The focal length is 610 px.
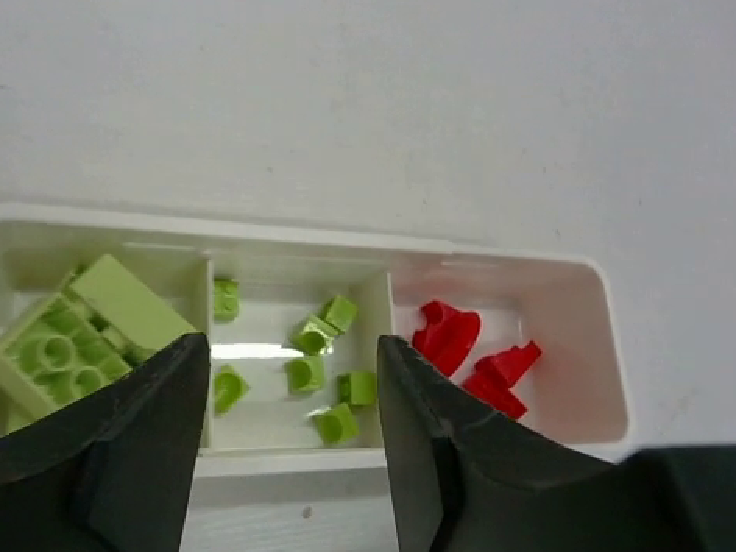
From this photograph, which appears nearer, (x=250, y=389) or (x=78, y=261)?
(x=78, y=261)

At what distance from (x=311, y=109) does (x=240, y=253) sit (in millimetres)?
135

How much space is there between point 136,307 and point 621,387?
23.6cm

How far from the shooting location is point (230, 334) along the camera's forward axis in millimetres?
289

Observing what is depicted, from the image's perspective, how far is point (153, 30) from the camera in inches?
12.77

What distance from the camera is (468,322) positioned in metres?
0.32

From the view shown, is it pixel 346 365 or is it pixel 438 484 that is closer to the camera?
pixel 438 484

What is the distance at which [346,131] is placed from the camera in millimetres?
359

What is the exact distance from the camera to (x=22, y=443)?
0.08 m

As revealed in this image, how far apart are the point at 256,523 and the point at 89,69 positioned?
0.24m

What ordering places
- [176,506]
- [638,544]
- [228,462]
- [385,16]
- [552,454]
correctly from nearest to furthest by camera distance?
[638,544]
[552,454]
[176,506]
[228,462]
[385,16]

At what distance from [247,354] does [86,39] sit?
184 mm

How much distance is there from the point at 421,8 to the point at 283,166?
0.549 ft

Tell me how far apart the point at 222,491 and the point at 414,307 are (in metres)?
0.14

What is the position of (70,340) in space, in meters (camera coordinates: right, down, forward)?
(-0.106, 0.023, 0.210)

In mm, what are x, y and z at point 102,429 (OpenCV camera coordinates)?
(-38, 22, 85)

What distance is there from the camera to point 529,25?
1.498ft

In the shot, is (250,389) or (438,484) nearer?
(438,484)

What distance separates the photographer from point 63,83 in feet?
0.96

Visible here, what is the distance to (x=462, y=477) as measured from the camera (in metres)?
0.07

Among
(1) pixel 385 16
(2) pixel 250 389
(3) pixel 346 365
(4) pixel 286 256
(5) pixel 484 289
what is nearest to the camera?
(4) pixel 286 256

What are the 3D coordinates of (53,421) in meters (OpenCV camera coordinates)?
(-0.047, 0.022, 0.088)

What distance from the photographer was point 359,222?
34.4cm
